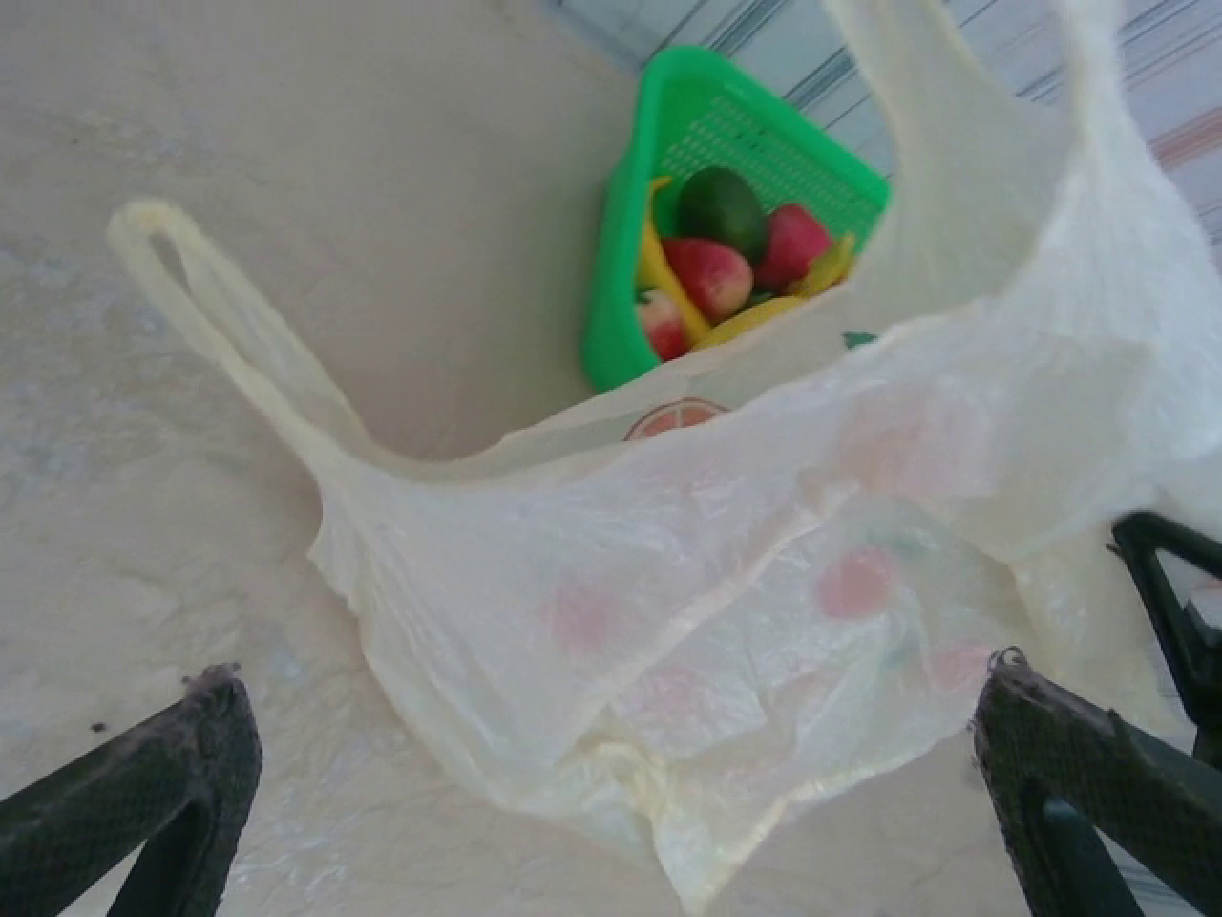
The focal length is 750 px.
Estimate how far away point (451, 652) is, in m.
0.326
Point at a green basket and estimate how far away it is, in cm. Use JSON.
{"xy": [701, 113], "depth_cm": 52.6}
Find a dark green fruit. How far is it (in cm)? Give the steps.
Location: (718, 209)
Edges: (680, 192), (767, 226)
Size in the image = sqrt((767 - 680)^2 + (226 - 192)^2) = 93 px
True size: about 6.9 cm
Distance = focal length * true size / size in the image = 750 * 6.9 / 93 = 55.6 cm
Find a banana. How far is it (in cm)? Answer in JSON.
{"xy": [655, 276], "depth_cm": 50.2}
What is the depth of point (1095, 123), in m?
0.187
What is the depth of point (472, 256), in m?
0.472
